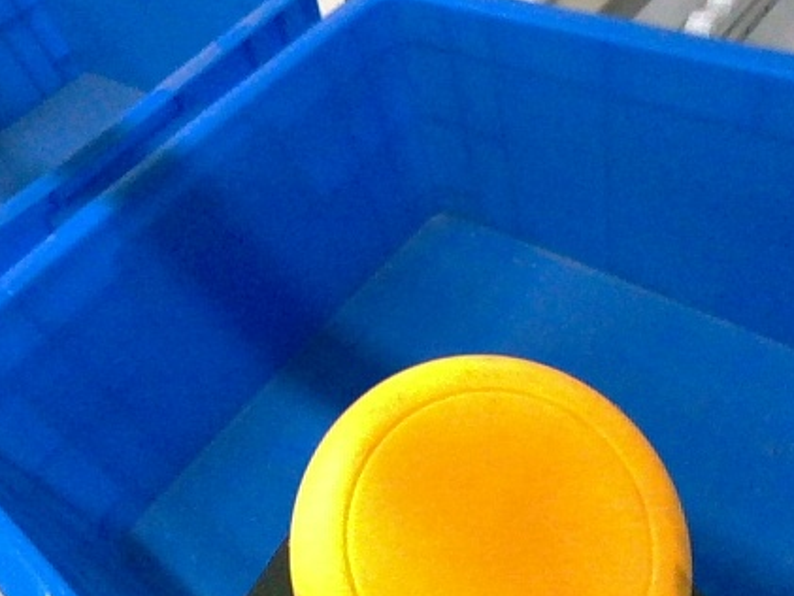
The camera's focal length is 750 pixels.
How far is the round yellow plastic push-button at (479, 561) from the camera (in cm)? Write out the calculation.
Physical size: about 3.8 cm
Endpoints: (291, 561), (689, 561)
Size in pixels = 689 - 291 = 398 px
Depth = focal length * physical size / size in pixels = 750 * 3.8 / 398 = 7.2 cm
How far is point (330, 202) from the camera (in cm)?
43.4
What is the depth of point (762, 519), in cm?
34.3
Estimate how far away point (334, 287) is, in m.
0.468
